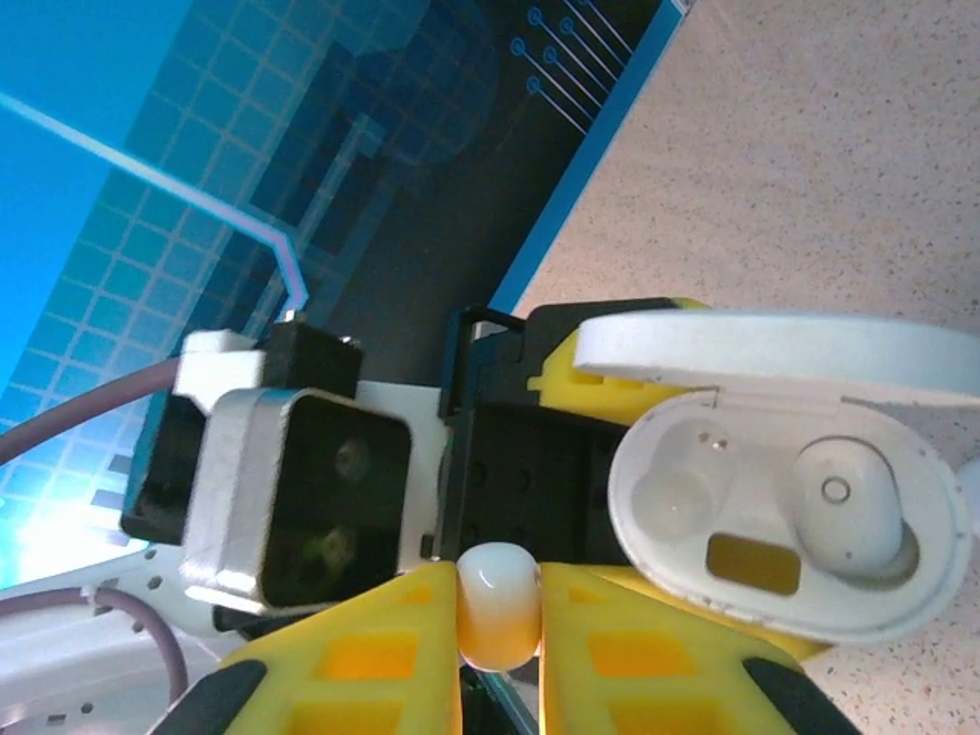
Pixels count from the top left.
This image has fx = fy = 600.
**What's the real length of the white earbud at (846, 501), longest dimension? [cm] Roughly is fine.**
2 cm

